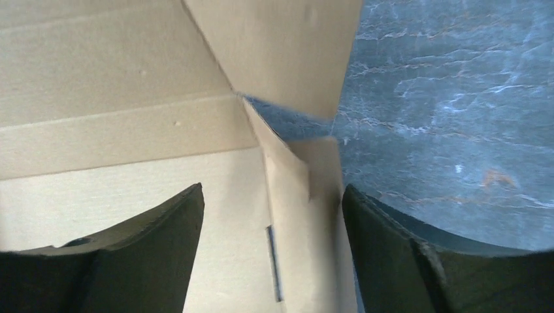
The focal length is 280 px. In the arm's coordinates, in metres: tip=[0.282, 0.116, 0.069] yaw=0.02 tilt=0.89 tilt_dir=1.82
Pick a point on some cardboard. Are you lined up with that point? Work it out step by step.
Cardboard: at (81, 171)
Going straight down, the gripper lands at: (290, 180)
Offset right in the image: about -0.178 m
Offset up in the image: about 0.004 m
Image right, in the arm's axes = (cos(yaw), sin(yaw)) = (cos(0.02), sin(0.02)) = (1.000, 0.020)
Image up, in the arm's axes = (-sin(yaw), cos(yaw)) = (-0.020, 1.000)
Move = offset right * image right + offset up * image up = -0.178 * (1.000, 0.020) + 0.004 * (-0.020, 1.000) = (-0.178, 0.000) m
New position = tip + move = (0.282, 0.116) + (-0.178, 0.000) = (0.104, 0.116) m
Length of the move = sqrt((-0.178)^2 + 0.000^2) = 0.178 m
Lined up (within 0.02 m)? 0.178 >= 0.02, so no
